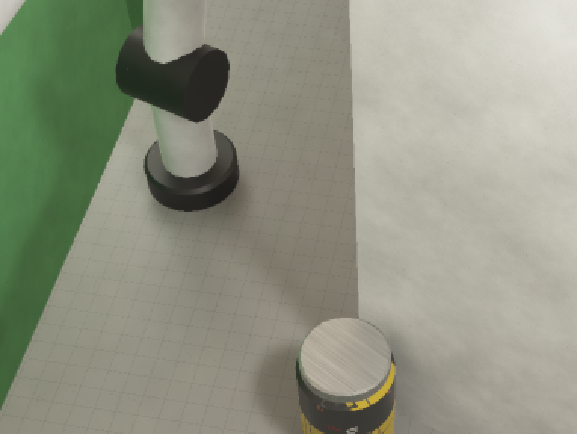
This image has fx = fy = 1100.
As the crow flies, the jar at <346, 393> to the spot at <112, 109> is 1.026 meters.
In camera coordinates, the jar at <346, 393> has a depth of 0.881 meters.
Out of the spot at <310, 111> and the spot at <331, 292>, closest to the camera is the spot at <331, 292>.
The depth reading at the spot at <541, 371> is 0.845 meters.
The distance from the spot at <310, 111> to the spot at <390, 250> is 0.464 meters.
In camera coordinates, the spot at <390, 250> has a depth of 0.839 meters.
